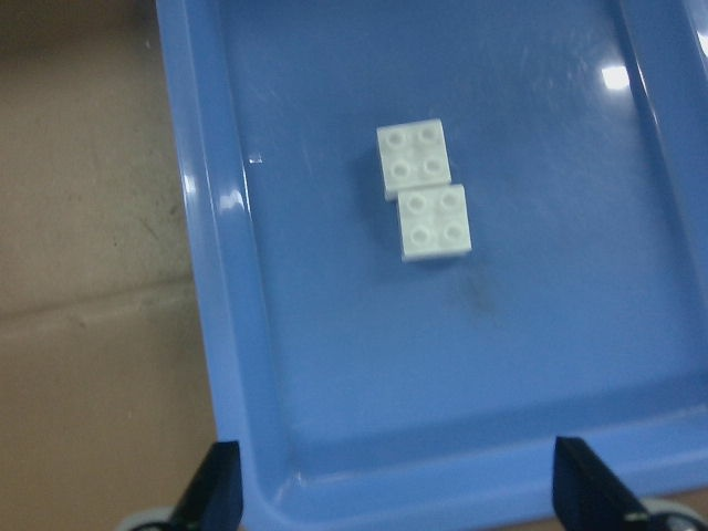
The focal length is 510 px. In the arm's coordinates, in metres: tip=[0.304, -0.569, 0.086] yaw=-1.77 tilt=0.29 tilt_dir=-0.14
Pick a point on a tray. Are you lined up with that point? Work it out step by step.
Tray: at (394, 395)
Where the gripper would land: (385, 422)
Offset right in the image ≈ 0.004 m
Offset up in the image ≈ 0.013 m
Image right, in the arm's axes = (cos(yaw), sin(yaw)) = (cos(-1.77), sin(-1.77)) = (-0.198, -0.980)
Image up, in the arm's axes = (-sin(yaw), cos(yaw)) = (0.980, -0.198)
Move = offset right × image right + offset up × image up = 0.004 × (-0.198, -0.980) + 0.013 × (0.980, -0.198) = (0.012, -0.006) m
Goal = tip + move = (0.304, -0.569) + (0.012, -0.006) = (0.316, -0.575) m
Distance to move = √(0.012² + (-0.006)²) = 0.013 m
Lined up (within 0.02 m)? 0.013 < 0.02, so yes
